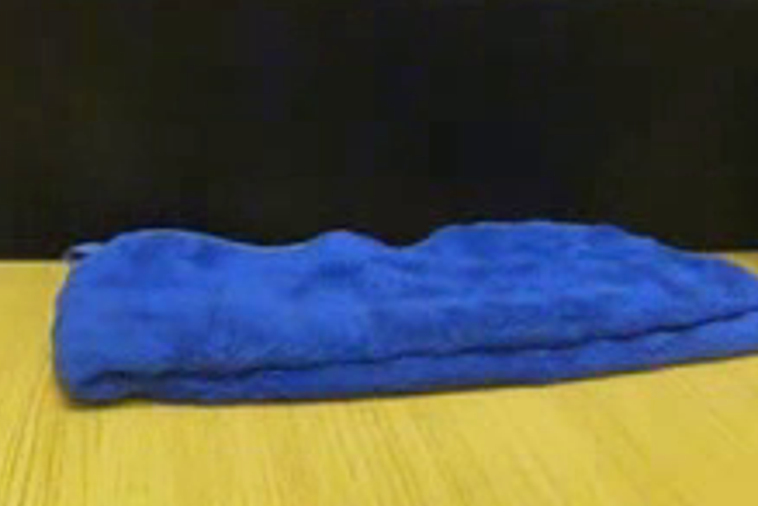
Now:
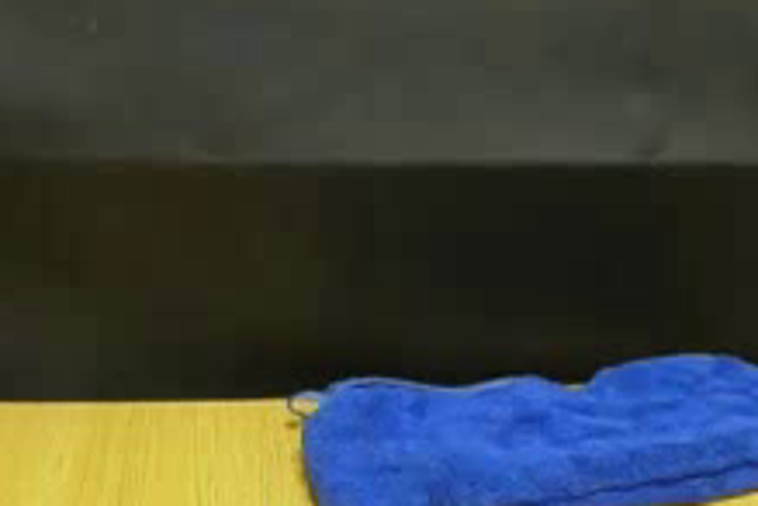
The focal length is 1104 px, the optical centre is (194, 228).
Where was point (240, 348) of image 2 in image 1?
[36, 202]
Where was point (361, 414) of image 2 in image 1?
[132, 262]
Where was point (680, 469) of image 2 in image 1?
[516, 335]
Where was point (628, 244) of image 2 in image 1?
[479, 84]
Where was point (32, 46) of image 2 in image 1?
out of view
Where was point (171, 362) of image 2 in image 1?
out of view
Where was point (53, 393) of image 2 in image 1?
out of view
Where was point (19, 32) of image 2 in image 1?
out of view
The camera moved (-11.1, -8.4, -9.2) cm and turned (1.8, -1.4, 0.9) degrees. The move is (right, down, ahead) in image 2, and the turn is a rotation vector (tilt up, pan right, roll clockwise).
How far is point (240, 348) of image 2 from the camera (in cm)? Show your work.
Match in image 1: (36, 202)
Lens distortion: too large to triangulate
Depth ≈ 71.1 cm
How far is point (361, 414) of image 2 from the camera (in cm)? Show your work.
Match in image 1: (132, 262)
Lens distortion: too large to triangulate
Depth ≈ 61.7 cm
